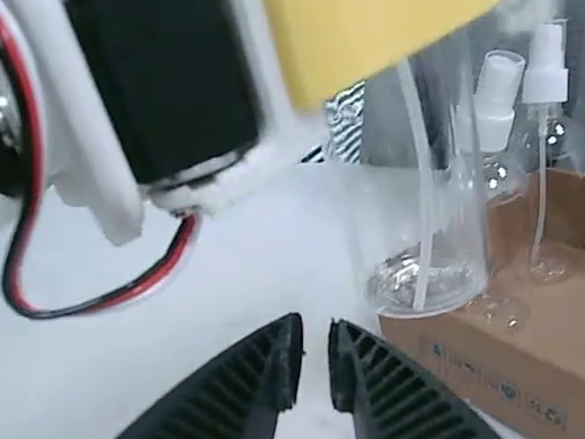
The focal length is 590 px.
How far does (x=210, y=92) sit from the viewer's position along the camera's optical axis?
103mm

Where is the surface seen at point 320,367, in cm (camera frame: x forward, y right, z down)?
(33.3, 1.6, 8.4)

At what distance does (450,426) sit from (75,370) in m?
0.34

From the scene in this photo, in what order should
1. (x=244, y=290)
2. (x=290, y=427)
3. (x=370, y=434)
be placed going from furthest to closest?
(x=244, y=290)
(x=290, y=427)
(x=370, y=434)

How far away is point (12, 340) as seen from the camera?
0.43m

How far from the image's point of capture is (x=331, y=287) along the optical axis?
398 mm

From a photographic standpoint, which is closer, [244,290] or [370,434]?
[370,434]

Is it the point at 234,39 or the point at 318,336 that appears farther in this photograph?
the point at 318,336

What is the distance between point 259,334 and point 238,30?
0.06 meters

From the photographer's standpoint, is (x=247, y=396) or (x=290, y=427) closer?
(x=247, y=396)

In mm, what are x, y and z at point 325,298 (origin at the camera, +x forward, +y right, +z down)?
(389, 22, 52)

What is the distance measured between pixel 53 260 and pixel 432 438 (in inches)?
19.75

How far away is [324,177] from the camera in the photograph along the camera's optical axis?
22.03 inches

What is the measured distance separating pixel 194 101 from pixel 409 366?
6.3 centimetres

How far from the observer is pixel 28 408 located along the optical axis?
35.9 centimetres

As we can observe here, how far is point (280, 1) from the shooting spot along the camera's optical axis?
0.10m

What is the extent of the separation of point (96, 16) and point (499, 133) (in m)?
0.24

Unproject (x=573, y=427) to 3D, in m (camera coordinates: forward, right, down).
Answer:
(0.242, 0.121, 0.090)

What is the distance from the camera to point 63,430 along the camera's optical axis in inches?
13.17

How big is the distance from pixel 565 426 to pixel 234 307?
0.735 feet

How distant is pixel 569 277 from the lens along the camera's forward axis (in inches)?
14.27

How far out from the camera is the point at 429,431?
9.3cm

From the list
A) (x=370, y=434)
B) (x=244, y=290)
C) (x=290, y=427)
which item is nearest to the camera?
(x=370, y=434)
